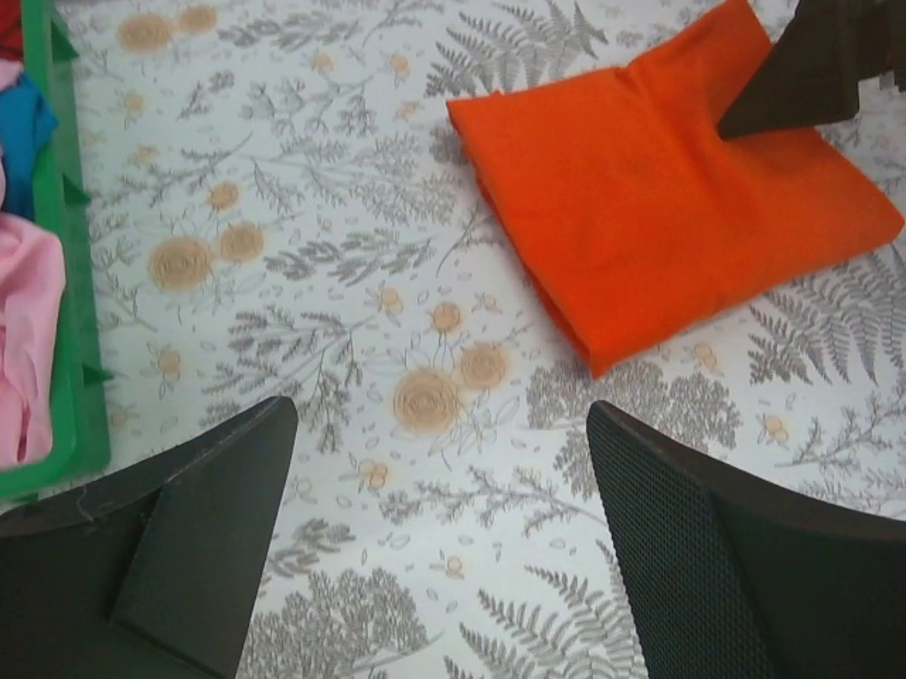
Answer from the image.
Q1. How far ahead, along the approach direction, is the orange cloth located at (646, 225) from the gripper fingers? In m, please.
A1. 0.200

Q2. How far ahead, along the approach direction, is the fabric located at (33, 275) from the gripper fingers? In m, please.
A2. 0.118

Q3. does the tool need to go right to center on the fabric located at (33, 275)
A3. No.

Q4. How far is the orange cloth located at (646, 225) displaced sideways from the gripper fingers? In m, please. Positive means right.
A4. +0.129

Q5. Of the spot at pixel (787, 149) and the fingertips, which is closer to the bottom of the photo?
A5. The fingertips.

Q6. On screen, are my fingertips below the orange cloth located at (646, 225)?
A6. Yes.

